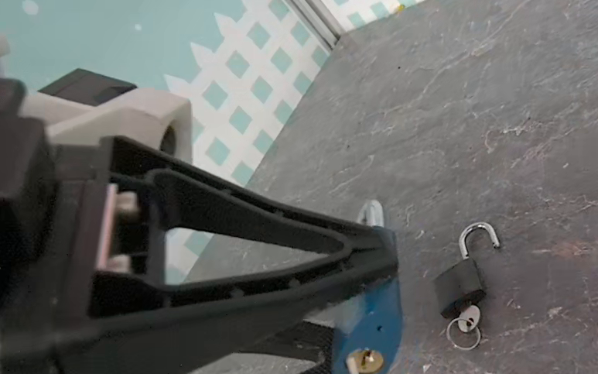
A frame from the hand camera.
Q: Would point (458,145) be more than 30 centimetres from the camera in this shot? Return a boolean.
A: True
Q: how far between point (456,71) and point (475,28)
A: The Euclidean distance from point (456,71) to point (475,28) measures 5.9 centimetres.
Q: From this vantage point, how far off is point (138,15)?
A: From the viewpoint of this photo, point (138,15) is 77.4 centimetres away.
Q: How much distance separates the camera from point (475,28)?
A: The depth of point (475,28) is 53.6 centimetres.
Q: distance camera point (158,132)
A: Measured from the camera, point (158,132) is 20.4 centimetres away.
Q: What's the camera depth reading for point (166,351)?
A: The image puts point (166,351) at a depth of 10.9 centimetres.
Q: Measured from the camera, is point (456,71) farther than point (155,260)? Return a boolean.
A: True
Q: Measure point (158,132) to point (458,145), straight line.
A: Point (158,132) and point (458,145) are 29.9 centimetres apart.
